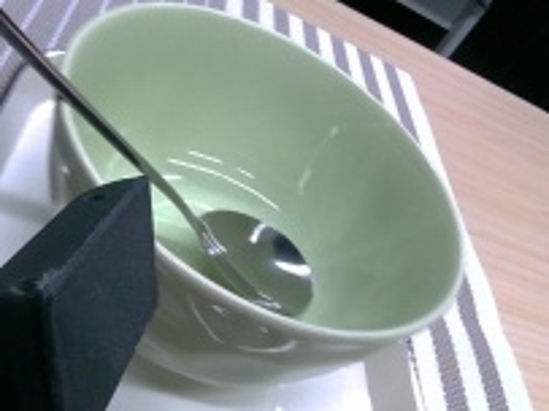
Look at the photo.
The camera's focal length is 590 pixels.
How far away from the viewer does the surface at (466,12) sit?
roughly 203.5 centimetres
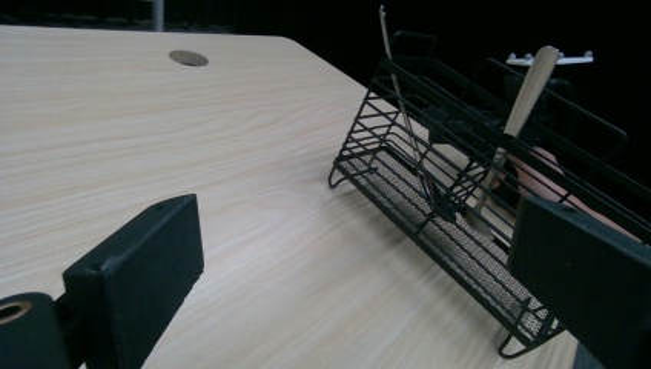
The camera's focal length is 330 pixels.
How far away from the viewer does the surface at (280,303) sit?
roughly 21.3 centimetres
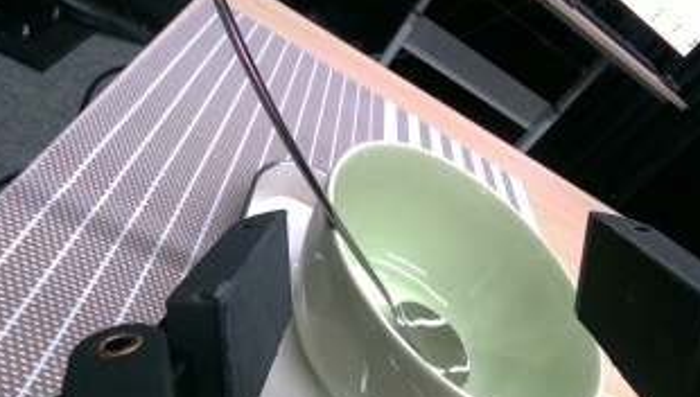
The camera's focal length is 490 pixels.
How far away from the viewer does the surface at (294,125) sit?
roughly 30.9 centimetres
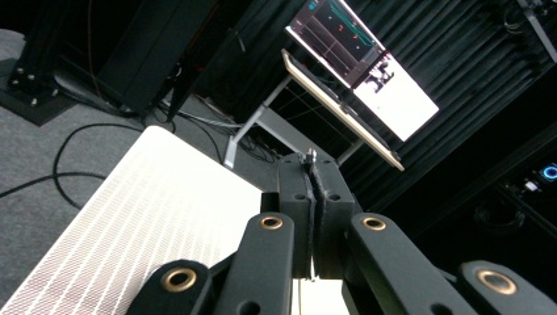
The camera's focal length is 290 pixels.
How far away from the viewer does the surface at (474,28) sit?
roughly 215.0 centimetres
